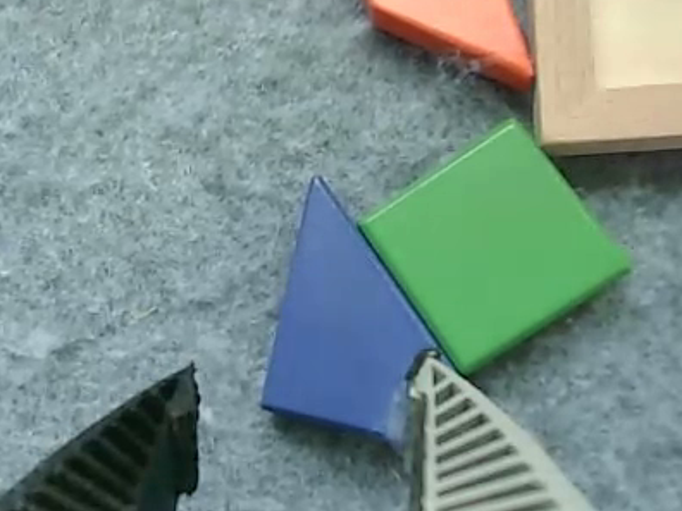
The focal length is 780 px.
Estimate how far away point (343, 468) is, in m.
0.151
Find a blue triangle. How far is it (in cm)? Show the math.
Location: (350, 336)
Edge pixels: (285, 292), (424, 325)
Apparent span = √((424 - 285)² + (325 - 292)²) = 143 px
Physical span ≈ 2.6 cm
Distance from the camera = focal length · physical span / apparent span = 780 · 2.6 / 143 = 14.2 cm
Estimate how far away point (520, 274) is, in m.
0.139
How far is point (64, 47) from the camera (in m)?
0.180
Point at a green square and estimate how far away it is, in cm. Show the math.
Location: (491, 246)
Edge pixels: (411, 303), (573, 192)
Apparent span = √((573 - 411)² + (303 - 192)²) = 196 px
Physical span ≈ 3.5 cm
Distance from the camera = focal length · physical span / apparent span = 780 · 3.5 / 196 = 13.9 cm
